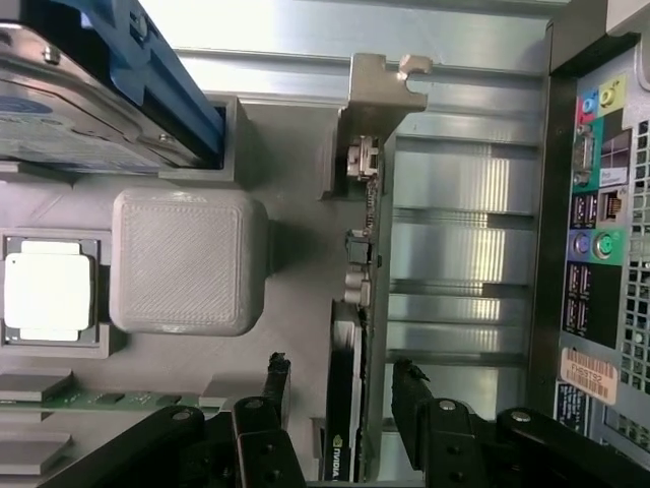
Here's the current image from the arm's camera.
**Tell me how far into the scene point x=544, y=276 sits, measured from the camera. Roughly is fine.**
Roughly 21 cm.

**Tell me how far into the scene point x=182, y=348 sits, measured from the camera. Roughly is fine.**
Roughly 22 cm.

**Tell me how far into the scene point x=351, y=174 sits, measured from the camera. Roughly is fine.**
Roughly 16 cm.

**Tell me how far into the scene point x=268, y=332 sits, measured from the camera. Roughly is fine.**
Roughly 22 cm.

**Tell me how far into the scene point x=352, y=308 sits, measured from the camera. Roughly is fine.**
Roughly 15 cm.

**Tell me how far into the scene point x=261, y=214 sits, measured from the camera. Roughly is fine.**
Roughly 8 cm.

